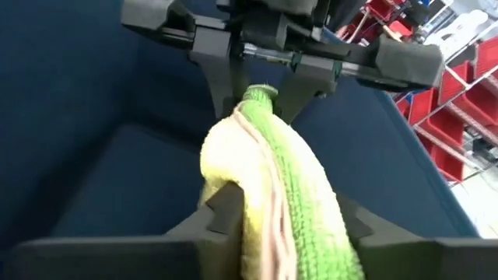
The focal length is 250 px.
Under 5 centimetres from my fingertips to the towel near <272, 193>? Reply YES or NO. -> YES.
